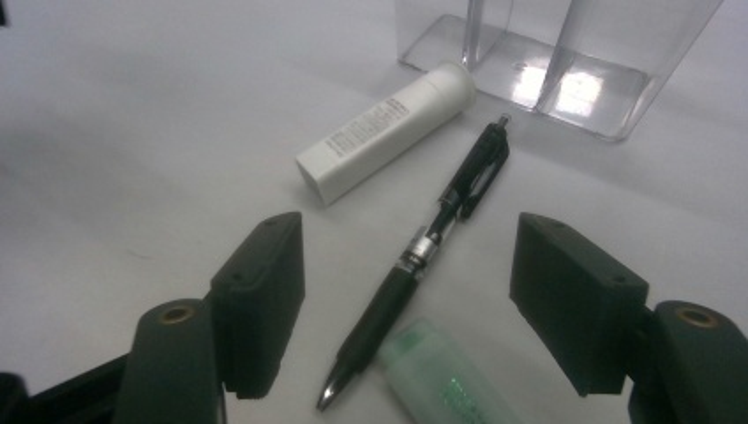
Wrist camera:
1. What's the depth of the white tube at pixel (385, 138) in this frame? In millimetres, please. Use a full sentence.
Along the camera's viewing axis, the white tube at pixel (385, 138) is 170 millimetres out.
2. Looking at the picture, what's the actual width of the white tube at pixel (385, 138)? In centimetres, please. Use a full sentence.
The estimated width of the white tube at pixel (385, 138) is 2.5 centimetres.
